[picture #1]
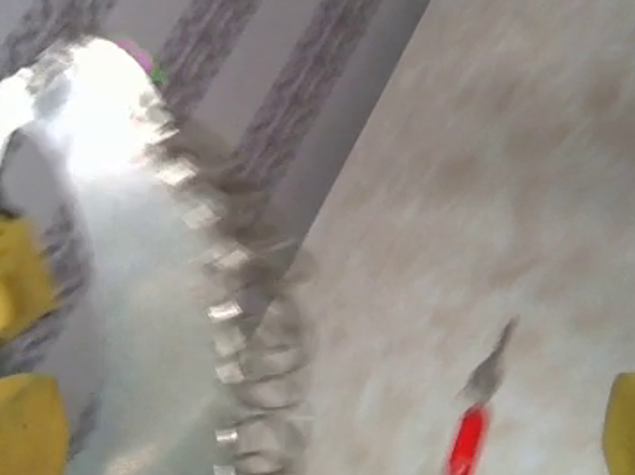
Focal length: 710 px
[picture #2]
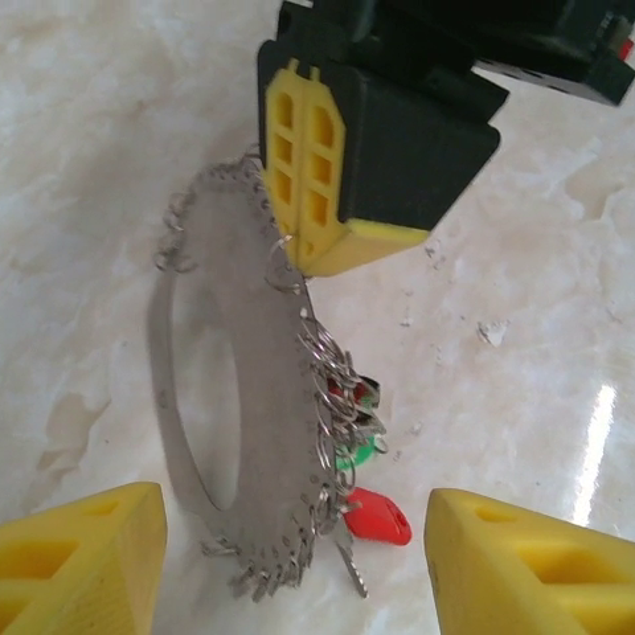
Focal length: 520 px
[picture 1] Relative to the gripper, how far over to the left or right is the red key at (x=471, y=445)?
8.5 cm right

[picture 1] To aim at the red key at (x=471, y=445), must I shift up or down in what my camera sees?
down

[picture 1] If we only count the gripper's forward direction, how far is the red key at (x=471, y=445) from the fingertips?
~23.7 cm

